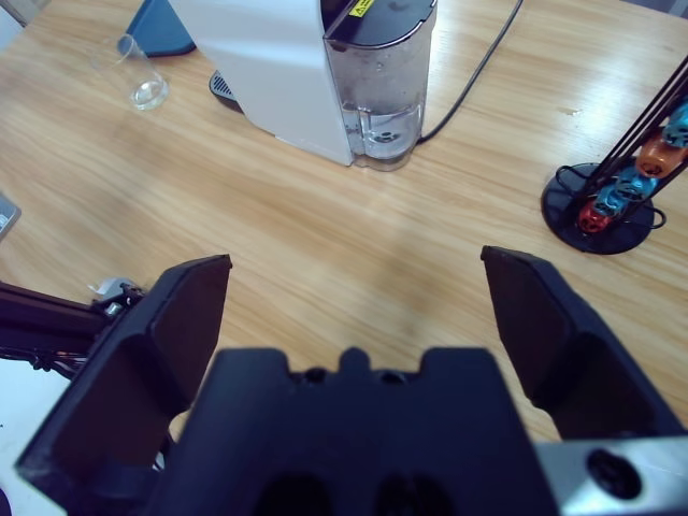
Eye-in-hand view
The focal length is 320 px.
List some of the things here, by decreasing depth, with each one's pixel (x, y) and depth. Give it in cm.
clear glass cup: [119, 60], 44.4 cm
black capsule holder: [571, 187], 35.3 cm
white coffee machine: [344, 82], 29.9 cm

